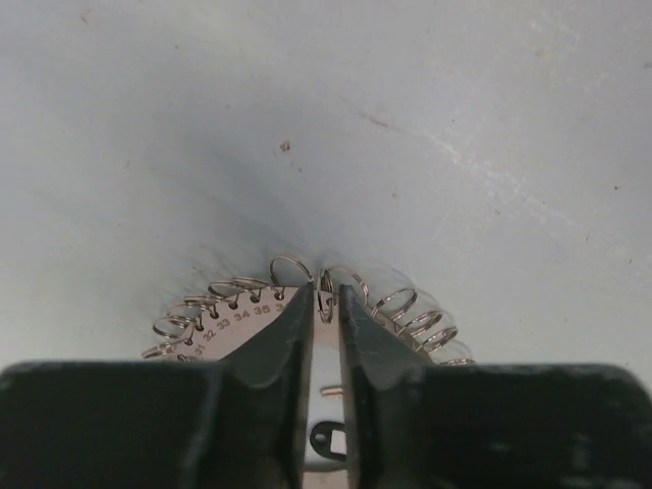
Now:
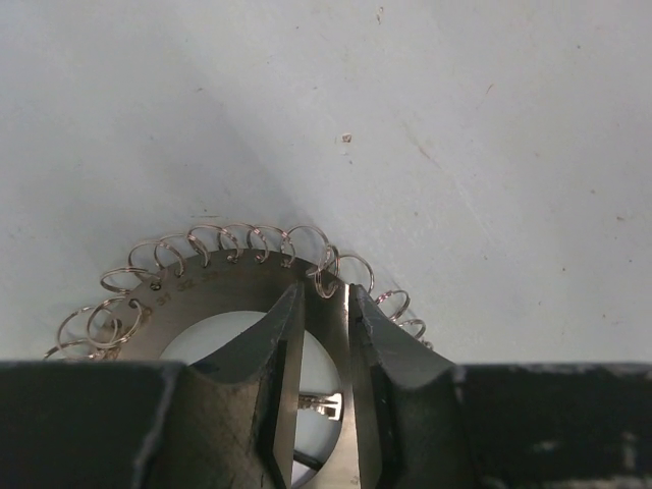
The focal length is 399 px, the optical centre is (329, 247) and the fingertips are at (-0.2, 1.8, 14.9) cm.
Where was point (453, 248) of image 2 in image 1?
[453, 215]
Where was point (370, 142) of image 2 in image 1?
[311, 138]
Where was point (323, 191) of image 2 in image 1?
[288, 211]
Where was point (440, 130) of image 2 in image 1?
[388, 85]
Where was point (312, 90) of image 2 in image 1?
[226, 110]
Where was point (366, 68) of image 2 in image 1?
[269, 54]
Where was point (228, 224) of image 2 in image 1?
[222, 274]
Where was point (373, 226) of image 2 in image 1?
[353, 229]
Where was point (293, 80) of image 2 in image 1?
[202, 110]
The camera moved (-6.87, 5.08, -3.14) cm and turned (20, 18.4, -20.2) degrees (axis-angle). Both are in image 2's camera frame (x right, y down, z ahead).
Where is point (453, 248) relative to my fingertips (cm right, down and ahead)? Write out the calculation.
In image 1: (453, 215)
Lens distortion: small
With the camera's turn undone = (453, 215) rotated by (-20, -18.4, 20.2) degrees = (303, 377)
Disparity in x = 303 - 453 = -150 px
Pixels from centre = 303 - 329 = -26 px
Depth = (focal length × move right - pixels from centre × move ahead) / disparity = (399 × (-6.87) - (-26) × (-3.14)) / (-150) = (-2741.13 - 81.64) / (-150) = -2822.77 / (-150) = 18.8 cm
Right of the camera = (x - centre x) × depth / focal length = (453 - 329) × 18.8 / 399 = 5.8 cm
Down from the camera = (y - centre y) × depth / focal length = (248 - 247) × 18.8 / 399 = 0.0 cm
Offset = (right, down, depth) - fingertips = (5.8, 0.0, 18.8) - (-0.2, 1.8, 14.9) = (6.0, -1.8, 3.9) cm
Would the fingertips close on that exact spot? no
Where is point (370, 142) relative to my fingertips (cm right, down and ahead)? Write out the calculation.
In image 1: (311, 138)
Lens distortion: small
With the camera's turn undone = (311, 138) rotated by (-20, -18.4, 20.2) degrees = (197, 254)
Disparity in x = 197 - 370 = -173 px
Pixels from centre = 197 - 329 = -132 px
Depth = (focal length × move right - pixels from centre × move ahead) / disparity = (399 × (-6.87) - (-132) × (-3.14)) / (-173) = (-2741.13 - 414.48) / (-173) = -3155.61 / (-173) = 18.2 cm
Right of the camera = (x - centre x) × depth / focal length = (370 - 329) × 18.2 / 399 = 1.9 cm
Down from the camera = (y - centre y) × depth / focal length = (142 - 247) × 18.2 / 399 = -4.8 cm
Offset = (right, down, depth) - fingertips = (1.9, -4.8, 18.2) - (-0.2, 1.8, 14.9) = (2.1, -6.6, 3.3) cm
Would the fingertips close on that exact spot? no
